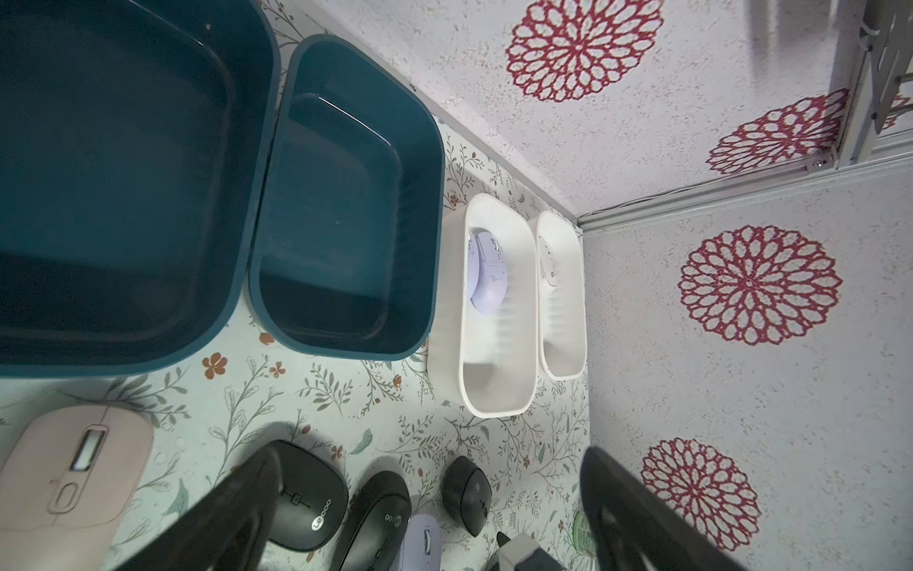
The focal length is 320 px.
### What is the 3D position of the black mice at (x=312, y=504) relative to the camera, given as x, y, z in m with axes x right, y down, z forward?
(-0.033, 0.056, 0.086)

